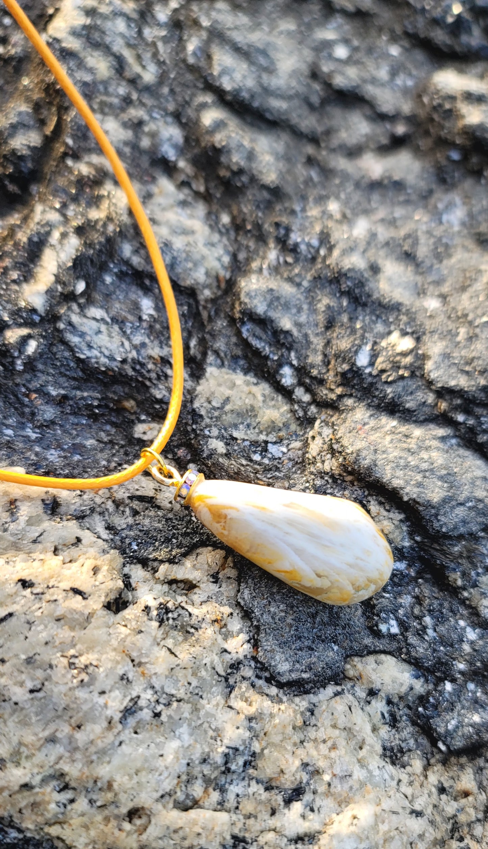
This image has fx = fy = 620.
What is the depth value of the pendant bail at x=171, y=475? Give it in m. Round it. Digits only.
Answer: 0.12
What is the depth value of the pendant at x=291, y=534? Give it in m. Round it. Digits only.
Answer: 0.11
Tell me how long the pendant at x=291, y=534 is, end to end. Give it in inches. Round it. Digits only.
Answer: 2
